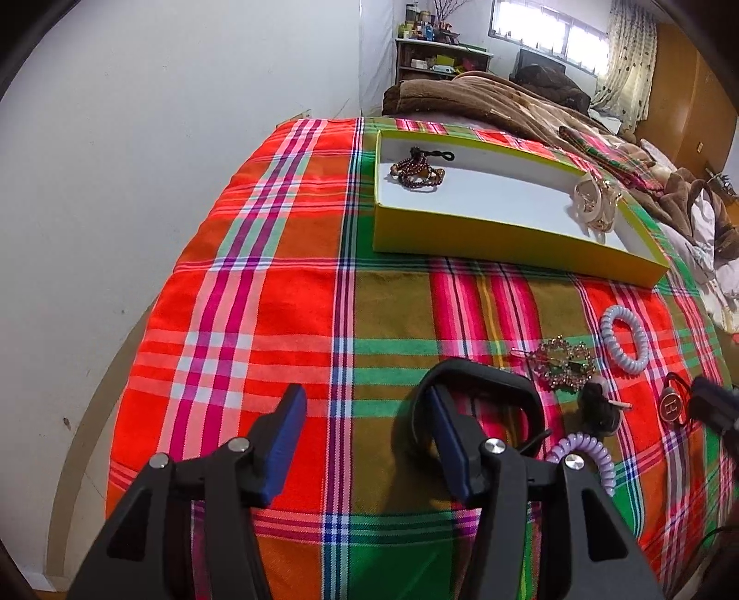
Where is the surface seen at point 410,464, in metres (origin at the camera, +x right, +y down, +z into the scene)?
(0.019, 0.062, 0.107)

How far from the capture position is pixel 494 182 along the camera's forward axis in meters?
0.234

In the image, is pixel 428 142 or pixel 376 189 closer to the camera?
pixel 376 189

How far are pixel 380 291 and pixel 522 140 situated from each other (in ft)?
1.297

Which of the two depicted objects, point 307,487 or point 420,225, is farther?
point 420,225

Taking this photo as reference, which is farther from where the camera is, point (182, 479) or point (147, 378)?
point (147, 378)

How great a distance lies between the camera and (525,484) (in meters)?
0.056

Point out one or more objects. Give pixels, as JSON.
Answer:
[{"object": "black bangle", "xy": [480, 383]}]

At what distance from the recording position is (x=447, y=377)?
0.119 m

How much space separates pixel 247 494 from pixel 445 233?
155 millimetres

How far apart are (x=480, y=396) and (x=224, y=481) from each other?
4.42 inches

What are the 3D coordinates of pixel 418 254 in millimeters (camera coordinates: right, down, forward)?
(33, -39, 171)

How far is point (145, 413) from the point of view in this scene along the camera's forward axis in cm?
11.0

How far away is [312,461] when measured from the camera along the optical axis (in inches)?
4.23

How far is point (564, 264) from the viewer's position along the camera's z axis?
161mm

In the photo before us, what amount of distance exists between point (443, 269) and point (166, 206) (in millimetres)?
797

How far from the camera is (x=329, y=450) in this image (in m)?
0.110

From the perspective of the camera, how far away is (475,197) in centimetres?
21.5
